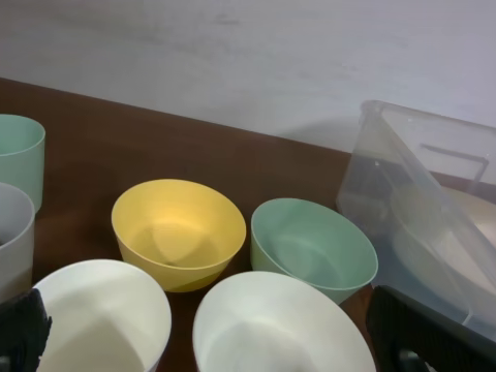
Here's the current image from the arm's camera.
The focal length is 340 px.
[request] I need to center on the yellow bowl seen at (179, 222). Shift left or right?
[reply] left
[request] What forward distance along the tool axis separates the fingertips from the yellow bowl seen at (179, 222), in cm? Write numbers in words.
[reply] twenty-four centimetres
